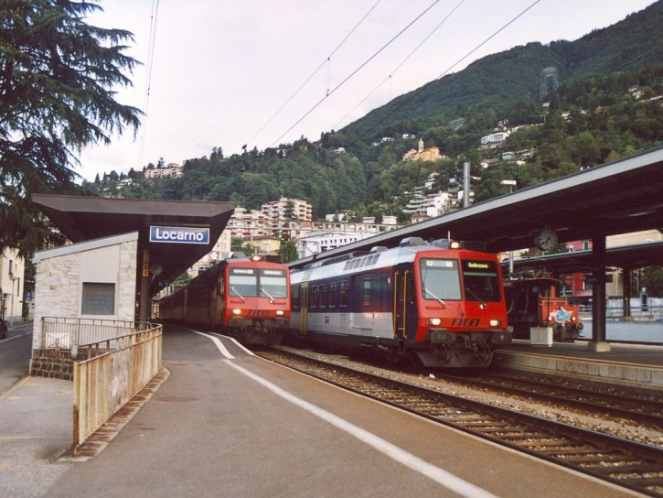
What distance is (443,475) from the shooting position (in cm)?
652

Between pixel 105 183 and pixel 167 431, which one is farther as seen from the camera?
pixel 105 183

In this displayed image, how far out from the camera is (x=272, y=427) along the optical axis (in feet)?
30.1

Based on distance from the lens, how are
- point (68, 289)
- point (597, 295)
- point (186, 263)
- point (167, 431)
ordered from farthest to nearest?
1. point (186, 263)
2. point (597, 295)
3. point (68, 289)
4. point (167, 431)

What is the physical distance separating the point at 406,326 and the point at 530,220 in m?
8.00

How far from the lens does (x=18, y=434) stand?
30.4 feet

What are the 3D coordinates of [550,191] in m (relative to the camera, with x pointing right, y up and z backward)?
(5.79, 1.51, -18.76)

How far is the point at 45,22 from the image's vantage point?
25090 mm

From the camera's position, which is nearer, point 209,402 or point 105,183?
point 209,402

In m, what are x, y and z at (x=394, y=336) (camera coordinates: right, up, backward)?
(1.68, -2.33, -18.84)

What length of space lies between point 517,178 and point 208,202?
6235 cm

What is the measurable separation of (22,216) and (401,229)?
13980 millimetres

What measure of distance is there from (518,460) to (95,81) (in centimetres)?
2441

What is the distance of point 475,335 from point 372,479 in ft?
39.6

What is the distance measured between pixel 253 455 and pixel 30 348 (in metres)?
24.9

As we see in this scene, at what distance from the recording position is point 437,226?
1006 inches

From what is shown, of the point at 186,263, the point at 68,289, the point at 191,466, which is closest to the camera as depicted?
the point at 191,466

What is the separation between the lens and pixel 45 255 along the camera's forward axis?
65.1 feet

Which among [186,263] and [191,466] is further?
[186,263]

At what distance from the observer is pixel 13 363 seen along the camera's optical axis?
2259 cm

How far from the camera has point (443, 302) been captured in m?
17.8

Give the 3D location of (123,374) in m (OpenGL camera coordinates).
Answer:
(-3.21, -1.95, -10.85)

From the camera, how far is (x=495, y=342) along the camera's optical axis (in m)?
18.2
